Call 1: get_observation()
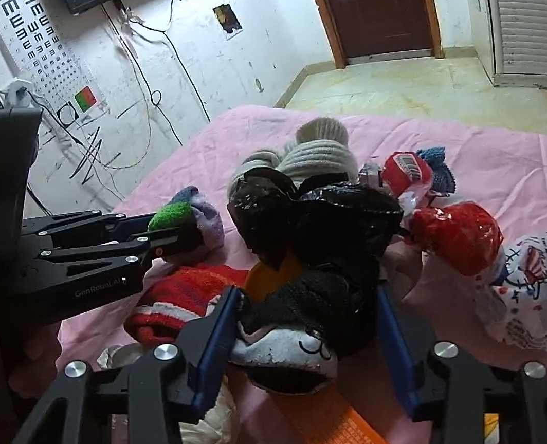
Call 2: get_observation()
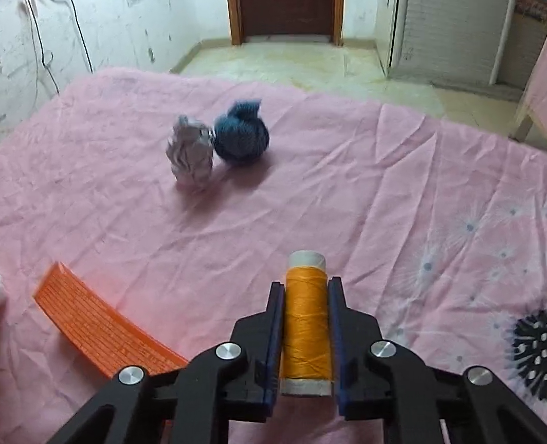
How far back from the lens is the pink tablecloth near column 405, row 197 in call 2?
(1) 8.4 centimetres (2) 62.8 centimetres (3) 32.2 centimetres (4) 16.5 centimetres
(4) 16.5 centimetres
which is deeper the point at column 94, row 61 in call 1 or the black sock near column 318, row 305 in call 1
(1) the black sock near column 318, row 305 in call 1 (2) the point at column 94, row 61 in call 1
(2) the point at column 94, row 61 in call 1
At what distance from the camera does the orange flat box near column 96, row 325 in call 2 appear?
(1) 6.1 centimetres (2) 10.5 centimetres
(2) 10.5 centimetres
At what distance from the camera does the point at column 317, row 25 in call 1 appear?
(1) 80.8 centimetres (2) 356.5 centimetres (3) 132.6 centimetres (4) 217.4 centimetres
(4) 217.4 centimetres
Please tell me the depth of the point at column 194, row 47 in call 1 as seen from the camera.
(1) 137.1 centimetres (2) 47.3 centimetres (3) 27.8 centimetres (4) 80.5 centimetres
(1) 137.1 centimetres
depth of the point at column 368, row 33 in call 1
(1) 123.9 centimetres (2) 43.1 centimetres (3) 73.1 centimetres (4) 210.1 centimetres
(4) 210.1 centimetres
